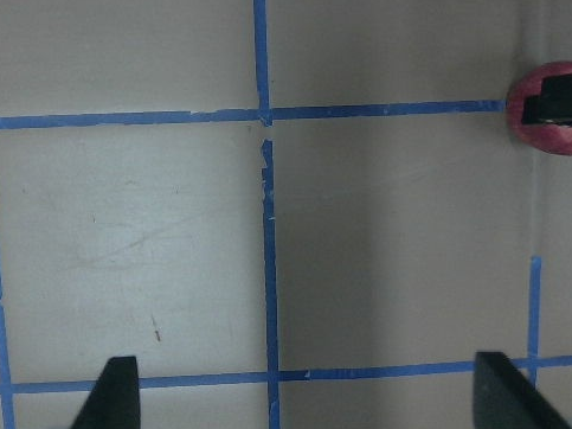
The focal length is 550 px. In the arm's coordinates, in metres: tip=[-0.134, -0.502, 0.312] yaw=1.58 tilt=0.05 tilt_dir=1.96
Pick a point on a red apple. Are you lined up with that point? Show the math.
Red apple: at (561, 140)
Spot straight below the gripper: (261, 199)
Gap right in the image: about 0.229 m
Gap up in the image: about 0.049 m
Image right, in the arm's axes = (cos(yaw), sin(yaw)) = (cos(1.58), sin(1.58)) = (-0.009, 1.000)
Image up, in the arm's axes = (-sin(yaw), cos(yaw)) = (-1.000, -0.009)
Move = gap right * image right + gap up * image up = 0.229 * (-0.009, 1.000) + 0.049 * (-1.000, -0.009) = (-0.051, 0.229) m
Goal = tip + move = (-0.134, -0.502) + (-0.051, 0.229) = (-0.185, -0.273) m
Length of the move = sqrt((-0.051)^2 + 0.229^2) = 0.235 m
Lined up (within 0.02 m)? 0.235 >= 0.02, so no
